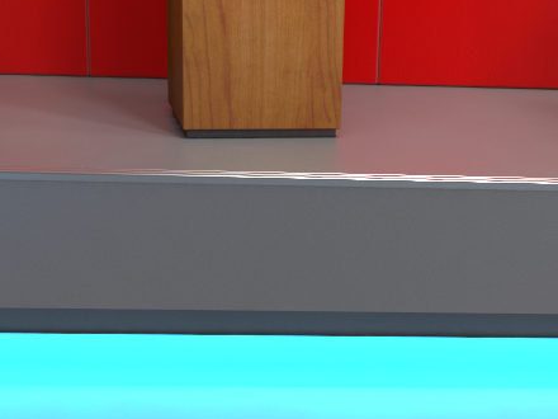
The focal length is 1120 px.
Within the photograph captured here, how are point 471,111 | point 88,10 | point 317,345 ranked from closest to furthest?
point 317,345 < point 471,111 < point 88,10

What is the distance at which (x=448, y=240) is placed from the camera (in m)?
1.24

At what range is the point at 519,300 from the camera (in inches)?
49.4

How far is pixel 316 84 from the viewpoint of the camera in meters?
1.45

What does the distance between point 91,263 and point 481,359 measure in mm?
497

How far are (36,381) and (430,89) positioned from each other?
0.94 meters

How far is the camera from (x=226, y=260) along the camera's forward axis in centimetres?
124

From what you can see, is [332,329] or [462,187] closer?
[462,187]

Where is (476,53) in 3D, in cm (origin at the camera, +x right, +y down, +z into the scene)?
(35, -27, 198)

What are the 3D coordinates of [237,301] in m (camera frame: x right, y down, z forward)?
(-0.05, 0.10, 1.26)

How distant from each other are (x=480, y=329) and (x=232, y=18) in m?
0.51

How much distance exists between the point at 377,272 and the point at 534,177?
21 cm

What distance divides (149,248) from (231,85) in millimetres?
287

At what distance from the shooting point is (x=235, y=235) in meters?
1.24

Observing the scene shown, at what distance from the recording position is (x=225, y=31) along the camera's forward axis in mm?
1416

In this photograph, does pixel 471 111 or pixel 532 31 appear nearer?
pixel 471 111

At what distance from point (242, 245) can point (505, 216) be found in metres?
0.29

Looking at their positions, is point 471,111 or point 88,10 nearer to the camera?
point 471,111

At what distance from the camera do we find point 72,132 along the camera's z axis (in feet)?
4.81

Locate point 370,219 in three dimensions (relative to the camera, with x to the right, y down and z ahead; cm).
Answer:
(10, 1, 123)

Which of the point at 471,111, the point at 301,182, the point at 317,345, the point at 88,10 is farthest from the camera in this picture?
the point at 88,10

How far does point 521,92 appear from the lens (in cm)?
196

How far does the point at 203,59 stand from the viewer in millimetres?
1420
